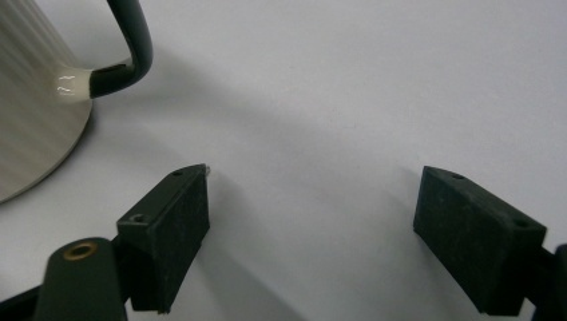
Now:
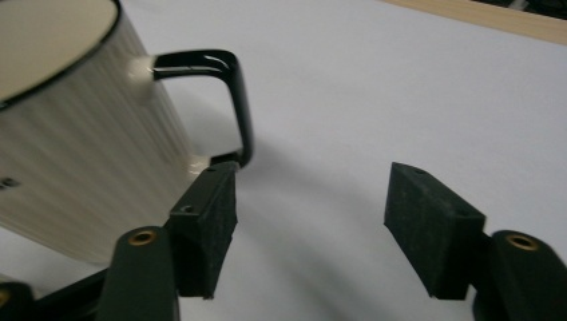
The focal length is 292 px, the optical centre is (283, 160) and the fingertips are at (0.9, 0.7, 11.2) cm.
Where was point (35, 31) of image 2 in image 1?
out of view
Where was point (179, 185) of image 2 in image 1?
[44, 108]
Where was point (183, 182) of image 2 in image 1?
[51, 104]
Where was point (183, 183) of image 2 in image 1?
[51, 105]
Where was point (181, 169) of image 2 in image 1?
[43, 85]
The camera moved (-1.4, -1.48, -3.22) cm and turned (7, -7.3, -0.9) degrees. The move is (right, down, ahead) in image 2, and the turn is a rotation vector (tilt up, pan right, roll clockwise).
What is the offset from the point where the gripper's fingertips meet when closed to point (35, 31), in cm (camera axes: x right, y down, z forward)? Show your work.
In image 1: out of view, so can't triangulate
Depth by eye ≈ 12.7 cm
Right of the camera = (x - centre x) · depth / focal length = (35 - 283) · 12.7 / 292 = -10.8 cm
Down from the camera = (y - centre y) · depth / focal length = (31 - 160) · 12.7 / 292 = -5.6 cm
Offset = (right, down, depth) - fingertips = (-10.8, -5.6, 12.7) - (0.9, 0.7, 11.2) = (-11.7, -6.3, 1.5) cm
Between the fingers? no
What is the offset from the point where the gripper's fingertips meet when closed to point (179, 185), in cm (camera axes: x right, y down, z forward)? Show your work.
In image 1: (44, 108)
Lens distortion: small
Corrected for the turn = (44, 108) rotated by (-7, 7.3, 0.9) degrees = (104, 144)
Disparity in x = 104 - 179 = -75 px
Pixels from centre = 104 - 283 = -179 px
Depth = (focal length · move right - pixels from centre · move ahead) / disparity = (292 · (-1.4) - (-179) · (-3.22)) / (-75) = (-408.8 - 576.38) / (-75) = -985.18 / (-75) = 13.1 cm
Right of the camera = (x - centre x) · depth / focal length = (179 - 283) · 13.1 / 292 = -4.7 cm
Down from the camera = (y - centre y) · depth / focal length = (185 - 160) · 13.1 / 292 = 1.1 cm
Offset = (right, down, depth) - fingertips = (-4.7, 1.1, 13.1) - (0.9, 0.7, 11.2) = (-5.6, 0.4, 1.9) cm
Between the fingers? no
